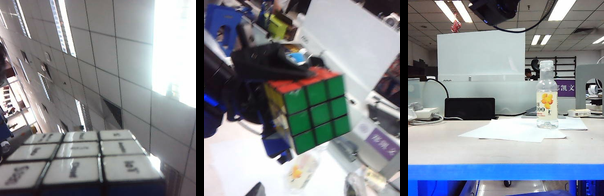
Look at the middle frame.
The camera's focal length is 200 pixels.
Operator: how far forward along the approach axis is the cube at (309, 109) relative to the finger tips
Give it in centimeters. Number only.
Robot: 7.5
